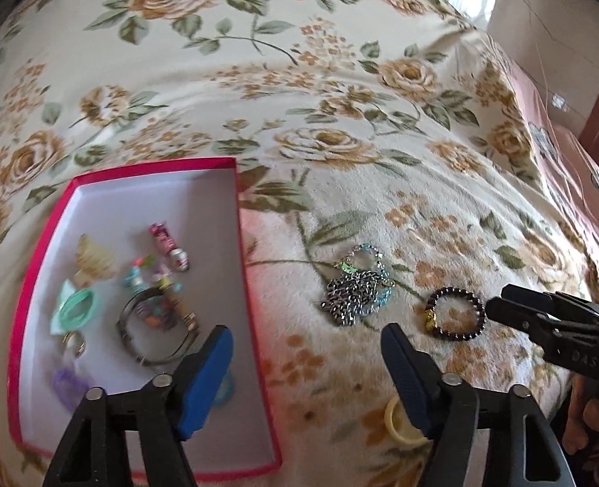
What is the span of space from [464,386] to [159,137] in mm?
431

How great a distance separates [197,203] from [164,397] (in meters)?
0.22

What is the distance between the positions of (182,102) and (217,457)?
0.50 m

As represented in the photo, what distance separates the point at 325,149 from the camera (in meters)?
0.33

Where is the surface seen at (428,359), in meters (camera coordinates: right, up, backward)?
(0.046, -0.041, -0.077)

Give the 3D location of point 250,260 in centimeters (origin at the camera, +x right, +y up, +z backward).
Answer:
(-4.2, -1.4, -21.8)

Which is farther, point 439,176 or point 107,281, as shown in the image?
point 439,176

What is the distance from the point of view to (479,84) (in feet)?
1.62

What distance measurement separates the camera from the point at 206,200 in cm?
25.4

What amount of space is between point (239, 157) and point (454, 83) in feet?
2.05

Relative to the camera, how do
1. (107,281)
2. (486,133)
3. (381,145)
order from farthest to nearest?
(486,133) > (381,145) > (107,281)

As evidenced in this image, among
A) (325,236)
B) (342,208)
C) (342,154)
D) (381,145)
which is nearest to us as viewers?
(325,236)

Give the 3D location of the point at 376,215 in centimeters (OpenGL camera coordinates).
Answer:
(8.2, 3.0, -26.8)

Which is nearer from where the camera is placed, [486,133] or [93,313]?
[93,313]

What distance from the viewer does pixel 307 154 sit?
12.68 inches

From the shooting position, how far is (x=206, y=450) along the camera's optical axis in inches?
4.56

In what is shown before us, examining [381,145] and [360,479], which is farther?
[381,145]

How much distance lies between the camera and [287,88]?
17.43 inches

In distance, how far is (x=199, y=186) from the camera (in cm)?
26.6

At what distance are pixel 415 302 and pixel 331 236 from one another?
99 millimetres

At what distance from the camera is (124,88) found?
0.32 meters

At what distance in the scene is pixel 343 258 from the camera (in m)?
0.23

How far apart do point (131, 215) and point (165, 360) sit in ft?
0.52
